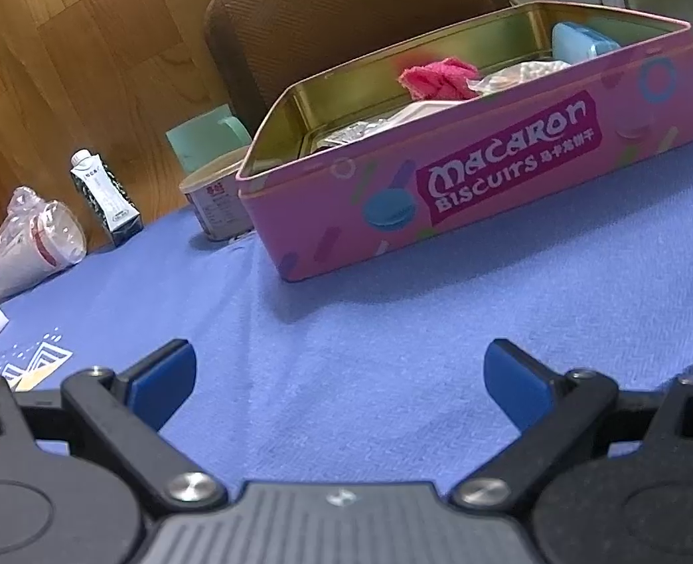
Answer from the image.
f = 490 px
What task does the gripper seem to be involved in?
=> Possibly picking up or sorting tabletop items
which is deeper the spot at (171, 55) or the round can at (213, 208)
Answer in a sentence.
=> The farther one is the spot at (171, 55).
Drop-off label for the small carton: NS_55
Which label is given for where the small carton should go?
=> NS_55
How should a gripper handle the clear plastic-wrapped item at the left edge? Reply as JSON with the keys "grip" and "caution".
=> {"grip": "gentle", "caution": "the thin plastic may crumple or slip"}
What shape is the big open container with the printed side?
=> It is a long rectangular box with rounded corners.
